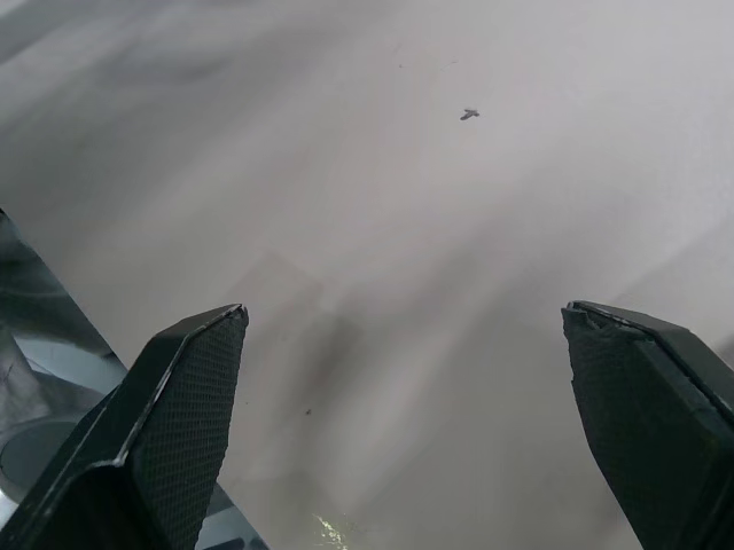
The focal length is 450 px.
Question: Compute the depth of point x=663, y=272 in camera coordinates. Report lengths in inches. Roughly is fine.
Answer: 5 inches

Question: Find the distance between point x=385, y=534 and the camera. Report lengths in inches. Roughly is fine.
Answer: 5 inches

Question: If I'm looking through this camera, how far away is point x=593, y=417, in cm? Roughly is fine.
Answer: 8 centimetres

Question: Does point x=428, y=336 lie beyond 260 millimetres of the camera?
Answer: nope

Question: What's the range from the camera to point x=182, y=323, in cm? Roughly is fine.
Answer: 9 centimetres

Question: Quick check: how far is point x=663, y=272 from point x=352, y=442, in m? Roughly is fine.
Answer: 0.10 metres

